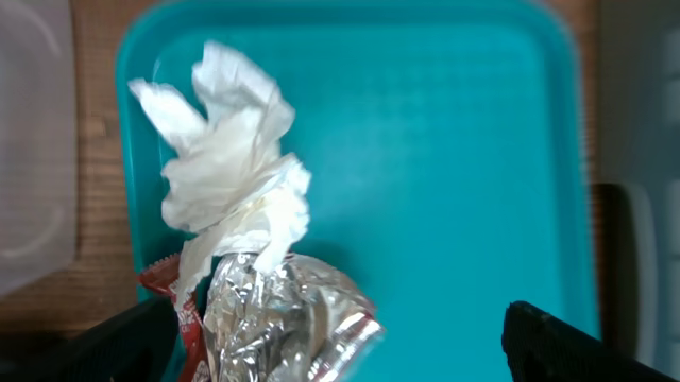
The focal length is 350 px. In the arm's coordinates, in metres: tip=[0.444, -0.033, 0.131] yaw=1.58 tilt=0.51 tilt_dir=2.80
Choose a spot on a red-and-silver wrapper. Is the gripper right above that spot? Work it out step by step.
Red-and-silver wrapper: pixel (291, 325)
Spot straight below the gripper: (301, 247)
Gap right in the image ≈ -0.008 m
Gap up in the image ≈ -0.041 m
Image right, in the arm's axes = (cos(yaw), sin(yaw)) = (cos(1.58), sin(1.58)) = (-0.009, 1.000)
Image up, in the arm's axes = (-sin(yaw), cos(yaw)) = (-1.000, -0.009)
Move = gap right × image right + gap up × image up = -0.008 × (-0.009, 1.000) + (-0.041) × (-1.000, -0.009) = (0.041, -0.008) m
Target = tip + move = (0.444, -0.033) + (0.041, -0.008) = (0.485, -0.041) m
Length of the move = √(0.041² + (-0.008)²) = 0.042 m
Lined up (within 0.02 m)? 0.042 ≥ 0.02, so no
